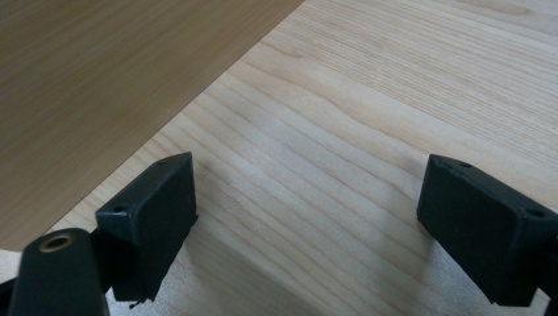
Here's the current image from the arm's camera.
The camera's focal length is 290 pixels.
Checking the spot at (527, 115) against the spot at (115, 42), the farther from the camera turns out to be the spot at (527, 115).
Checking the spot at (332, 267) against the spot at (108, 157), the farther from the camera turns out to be the spot at (108, 157).
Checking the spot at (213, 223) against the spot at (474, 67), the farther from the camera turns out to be the spot at (474, 67).
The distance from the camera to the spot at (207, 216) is 122 millimetres.
